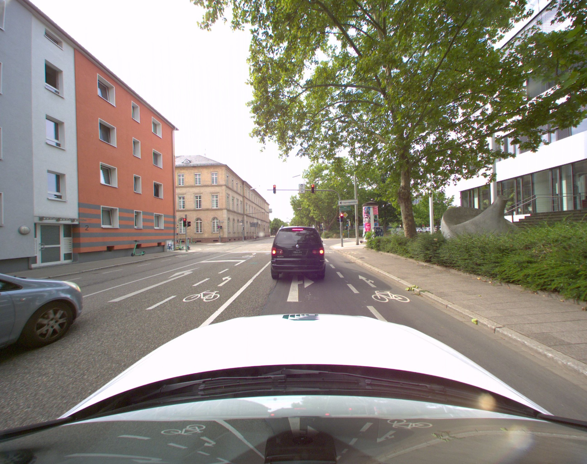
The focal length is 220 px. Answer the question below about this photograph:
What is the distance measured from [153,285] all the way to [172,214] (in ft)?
56.6

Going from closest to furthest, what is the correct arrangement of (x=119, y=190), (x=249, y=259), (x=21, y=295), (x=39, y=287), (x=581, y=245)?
(x=21, y=295) → (x=39, y=287) → (x=581, y=245) → (x=249, y=259) → (x=119, y=190)

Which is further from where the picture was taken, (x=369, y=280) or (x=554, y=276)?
(x=369, y=280)

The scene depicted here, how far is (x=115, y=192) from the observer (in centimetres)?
1494

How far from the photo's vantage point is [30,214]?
33.4ft

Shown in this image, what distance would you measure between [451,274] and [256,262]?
8138 millimetres

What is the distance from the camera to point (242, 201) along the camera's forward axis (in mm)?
50033

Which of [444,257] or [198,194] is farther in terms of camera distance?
[198,194]

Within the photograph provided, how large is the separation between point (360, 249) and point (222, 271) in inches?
418

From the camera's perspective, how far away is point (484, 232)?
20.3ft

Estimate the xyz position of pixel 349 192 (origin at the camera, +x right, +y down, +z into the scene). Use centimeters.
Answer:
(965, -713, 4102)

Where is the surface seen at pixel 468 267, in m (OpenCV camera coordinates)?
(5.00, 1.06, 6.41)

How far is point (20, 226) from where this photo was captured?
9786 millimetres

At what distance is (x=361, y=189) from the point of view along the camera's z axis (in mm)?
43489

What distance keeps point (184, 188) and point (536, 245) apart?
1694 inches

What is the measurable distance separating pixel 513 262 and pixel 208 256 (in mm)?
15528

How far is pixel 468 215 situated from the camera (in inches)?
348

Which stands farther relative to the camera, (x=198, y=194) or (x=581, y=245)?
(x=198, y=194)

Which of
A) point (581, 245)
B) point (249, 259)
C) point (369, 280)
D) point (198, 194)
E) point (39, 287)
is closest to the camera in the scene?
point (39, 287)

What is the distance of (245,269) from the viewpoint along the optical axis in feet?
30.1

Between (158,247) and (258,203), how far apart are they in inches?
1928

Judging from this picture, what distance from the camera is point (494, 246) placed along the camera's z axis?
5.60m

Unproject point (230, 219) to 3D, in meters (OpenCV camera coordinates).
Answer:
(-12.64, -2.12, 41.61)
